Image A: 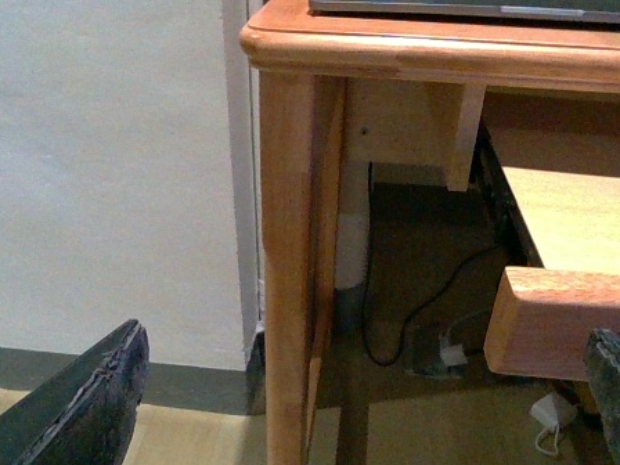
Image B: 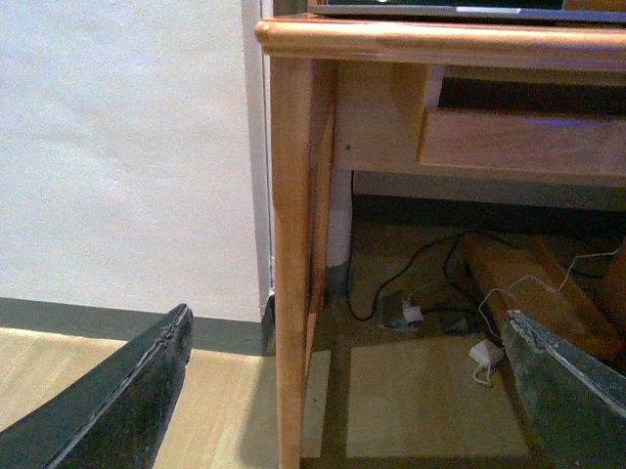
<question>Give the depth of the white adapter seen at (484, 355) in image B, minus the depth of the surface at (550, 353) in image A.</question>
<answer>29.2 in</answer>
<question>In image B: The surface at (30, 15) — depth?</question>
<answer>23.7 in</answer>
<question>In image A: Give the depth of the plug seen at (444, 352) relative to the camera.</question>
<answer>42.9 in</answer>
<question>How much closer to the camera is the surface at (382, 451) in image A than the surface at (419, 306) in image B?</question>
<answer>10.0 in</answer>
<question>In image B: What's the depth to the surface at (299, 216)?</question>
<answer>15.9 in</answer>
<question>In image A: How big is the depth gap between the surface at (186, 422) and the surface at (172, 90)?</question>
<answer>11.6 in</answer>
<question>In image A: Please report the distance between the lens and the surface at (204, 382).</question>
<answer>37.4 in</answer>
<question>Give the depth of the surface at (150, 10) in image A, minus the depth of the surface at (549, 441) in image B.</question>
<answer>21.4 in</answer>
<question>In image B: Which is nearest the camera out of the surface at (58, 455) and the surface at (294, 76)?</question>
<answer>the surface at (58, 455)</answer>
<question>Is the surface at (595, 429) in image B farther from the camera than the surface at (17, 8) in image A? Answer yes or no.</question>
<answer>no</answer>
